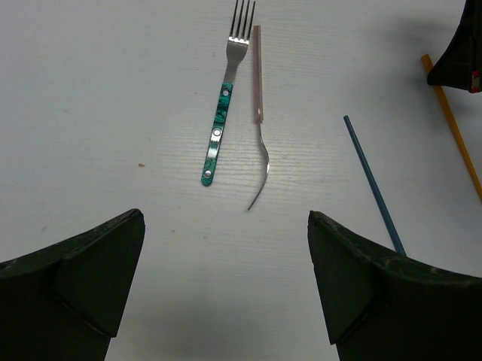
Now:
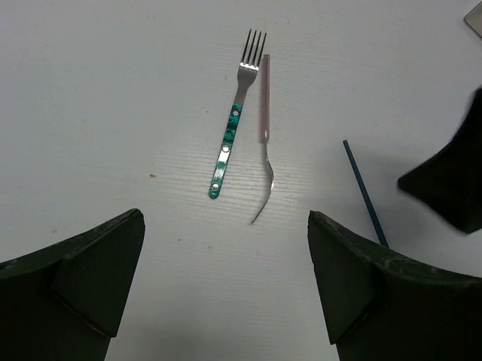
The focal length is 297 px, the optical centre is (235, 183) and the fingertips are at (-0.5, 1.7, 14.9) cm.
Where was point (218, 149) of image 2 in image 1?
[208, 133]
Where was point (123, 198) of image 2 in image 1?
[112, 190]
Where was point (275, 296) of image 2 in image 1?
[275, 285]
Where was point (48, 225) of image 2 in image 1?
[38, 222]
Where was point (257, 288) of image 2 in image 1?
[256, 277]
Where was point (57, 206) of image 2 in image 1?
[45, 202]
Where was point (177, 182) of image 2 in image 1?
[167, 170]
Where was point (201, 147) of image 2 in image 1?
[191, 132]
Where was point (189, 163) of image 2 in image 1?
[179, 150]
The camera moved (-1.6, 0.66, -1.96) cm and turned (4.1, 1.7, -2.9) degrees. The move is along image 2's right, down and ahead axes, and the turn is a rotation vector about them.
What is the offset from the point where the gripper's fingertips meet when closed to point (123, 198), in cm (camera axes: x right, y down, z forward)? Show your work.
Same point in image 1: (112, 190)
Lens distortion: small
With the camera's turn undone = (112, 190) rotated by (-4.1, -1.7, 2.9) degrees = (100, 205)
Parallax in x = 100 - 123 = -23 px
Pixels from centre = 100 - 235 = -135 px
Depth = (focal length * move right - pixels from centre * move ahead) / parallax = (297 * (-1.6) - (-135) * (-1.96)) / (-23) = (-475.2 - 264.6) / (-23) = -739.8 / (-23) = 32.2 cm
Right of the camera = (x - centre x) * depth / focal length = (123 - 235) * 32.2 / 297 = -12.1 cm
Down from the camera = (y - centre y) * depth / focal length = (198 - 183) * 32.2 / 297 = 1.6 cm
From the fingertips = (right, down, depth) - fingertips = (-12.1, 1.6, 32.2) - (-0.5, 1.7, 14.9) = (-11.6, -0.1, 17.3) cm
Would the fingertips close on that exact spot? no
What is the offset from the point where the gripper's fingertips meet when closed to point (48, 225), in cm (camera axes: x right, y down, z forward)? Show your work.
Same point in image 1: (38, 222)
Lens distortion: small
With the camera's turn undone = (38, 222) rotated by (-4.1, -1.7, 2.9) degrees = (20, 234)
Parallax in x = 20 - 48 = -28 px
Pixels from centre = 20 - 235 = -215 px
Depth = (focal length * move right - pixels from centre * move ahead) / parallax = (297 * (-1.6) - (-215) * (-1.96)) / (-28) = (-475.2 - 421.4) / (-28) = -896.6 / (-28) = 32.0 cm
Right of the camera ~ -20.4 cm
Down from the camera ~ 4.6 cm
From the fingertips = (right, down, depth) - fingertips = (-20.4, 4.6, 32.0) - (-0.5, 1.7, 14.9) = (-19.9, 2.9, 17.1) cm
Would the fingertips close on that exact spot? no
